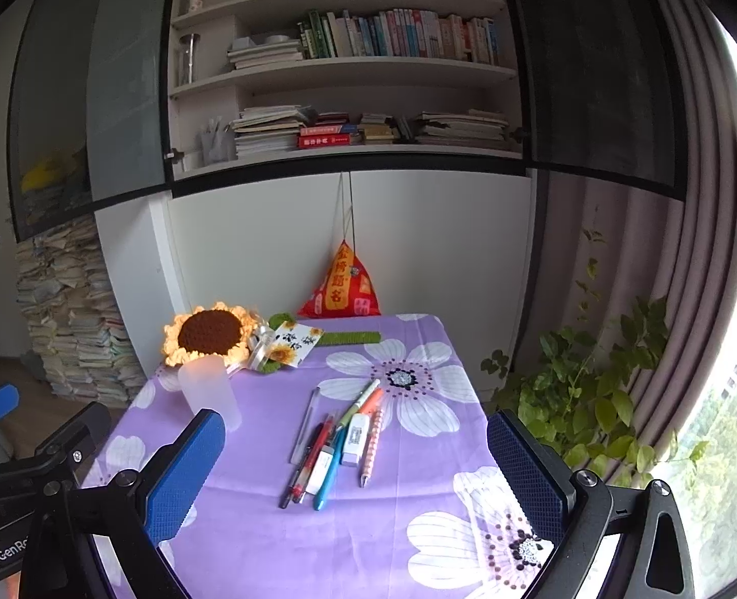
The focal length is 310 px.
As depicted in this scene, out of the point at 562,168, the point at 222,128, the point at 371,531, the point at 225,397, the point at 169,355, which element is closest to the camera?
the point at 371,531

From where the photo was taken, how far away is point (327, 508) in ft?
0.934

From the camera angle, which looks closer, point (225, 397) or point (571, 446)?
point (225, 397)

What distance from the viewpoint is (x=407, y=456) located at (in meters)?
0.354

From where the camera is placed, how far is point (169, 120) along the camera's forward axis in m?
0.649

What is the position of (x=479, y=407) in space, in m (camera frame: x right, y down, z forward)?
(0.166, 0.157, 0.424)

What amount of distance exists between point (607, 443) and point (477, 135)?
3.005ft

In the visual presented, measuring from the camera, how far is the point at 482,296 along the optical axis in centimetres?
92.6

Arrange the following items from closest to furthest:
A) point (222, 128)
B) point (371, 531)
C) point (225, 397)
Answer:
point (371, 531)
point (225, 397)
point (222, 128)

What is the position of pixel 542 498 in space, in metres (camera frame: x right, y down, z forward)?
(0.049, 0.054, 0.064)

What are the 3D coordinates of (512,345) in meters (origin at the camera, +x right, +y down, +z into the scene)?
(0.510, 0.155, 1.011)

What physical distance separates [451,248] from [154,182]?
0.853 m

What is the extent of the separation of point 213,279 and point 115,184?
0.410 meters

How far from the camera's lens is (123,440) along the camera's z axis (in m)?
0.340

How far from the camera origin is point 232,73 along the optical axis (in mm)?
634

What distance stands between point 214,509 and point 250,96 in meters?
1.114

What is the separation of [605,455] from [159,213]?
125.2cm

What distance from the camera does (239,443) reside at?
0.369 meters

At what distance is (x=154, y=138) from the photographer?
0.640 m

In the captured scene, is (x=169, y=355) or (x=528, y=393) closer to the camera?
(x=169, y=355)

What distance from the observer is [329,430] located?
38.6cm

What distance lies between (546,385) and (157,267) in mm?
1014

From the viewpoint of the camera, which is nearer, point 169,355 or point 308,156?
point 169,355
